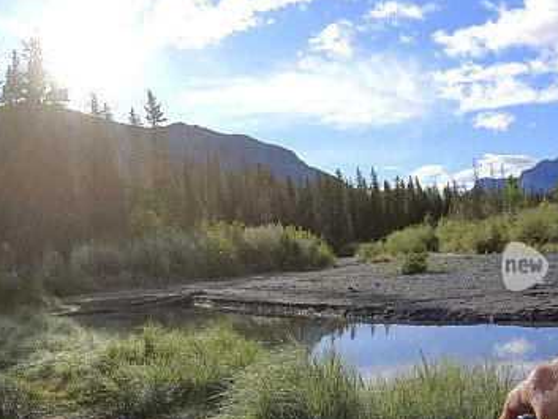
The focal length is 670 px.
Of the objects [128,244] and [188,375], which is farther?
[128,244]

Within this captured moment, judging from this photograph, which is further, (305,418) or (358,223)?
(358,223)

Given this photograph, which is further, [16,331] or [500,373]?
[16,331]

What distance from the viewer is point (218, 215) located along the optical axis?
237ft

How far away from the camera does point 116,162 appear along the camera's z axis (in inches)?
1671

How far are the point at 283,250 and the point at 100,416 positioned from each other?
66.0 feet

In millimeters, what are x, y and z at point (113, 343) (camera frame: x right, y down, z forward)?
(-2187, 1767, 8580)

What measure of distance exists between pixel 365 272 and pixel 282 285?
12.7 ft

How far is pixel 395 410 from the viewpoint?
15.2ft

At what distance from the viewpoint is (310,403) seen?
4739mm

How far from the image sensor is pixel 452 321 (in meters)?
10.2

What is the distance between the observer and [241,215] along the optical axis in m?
73.4

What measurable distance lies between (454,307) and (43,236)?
21.6 metres

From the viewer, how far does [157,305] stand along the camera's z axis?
51.0ft

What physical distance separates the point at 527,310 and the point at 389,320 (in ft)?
6.87

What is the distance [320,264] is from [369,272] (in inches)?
281

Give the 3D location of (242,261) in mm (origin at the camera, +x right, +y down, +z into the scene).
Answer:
(-1394, 1973, 25039)

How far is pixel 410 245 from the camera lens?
30542 millimetres

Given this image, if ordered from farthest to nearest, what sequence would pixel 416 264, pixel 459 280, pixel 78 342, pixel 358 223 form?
1. pixel 358 223
2. pixel 416 264
3. pixel 459 280
4. pixel 78 342

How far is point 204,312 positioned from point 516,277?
6.55 meters

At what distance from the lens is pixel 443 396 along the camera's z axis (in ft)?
15.5

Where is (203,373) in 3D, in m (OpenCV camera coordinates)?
(-0.78, 1.67, 6.68)

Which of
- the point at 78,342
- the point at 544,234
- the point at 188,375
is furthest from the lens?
the point at 544,234
